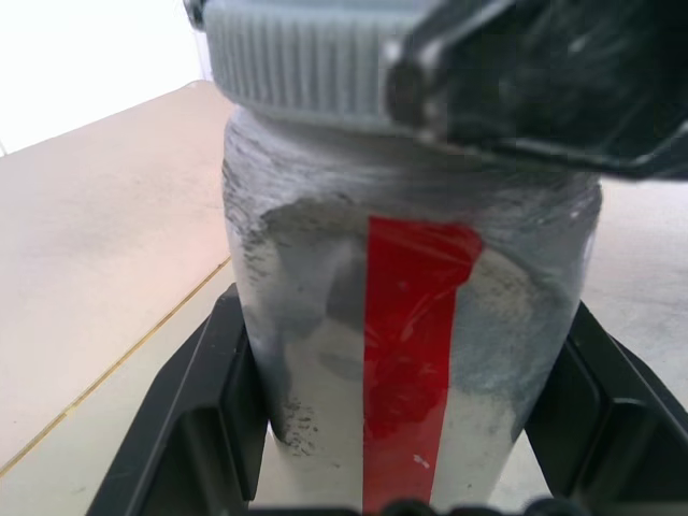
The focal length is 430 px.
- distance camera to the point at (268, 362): 2.5 in
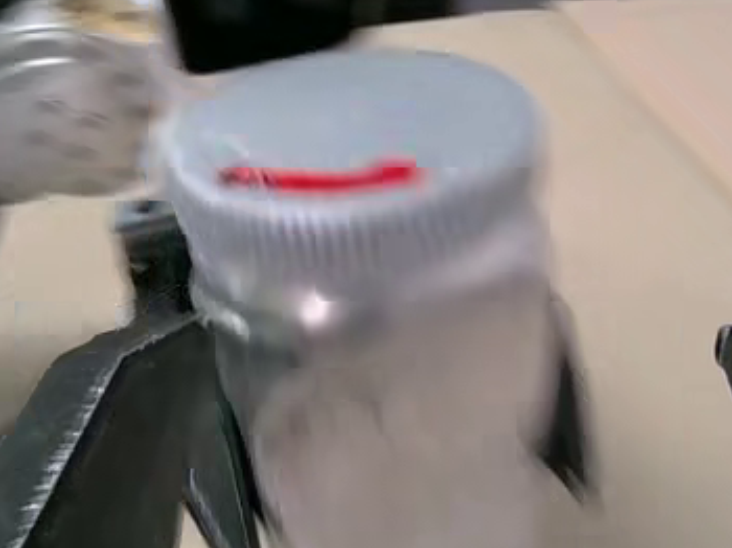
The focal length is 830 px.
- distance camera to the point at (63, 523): 2.5 in
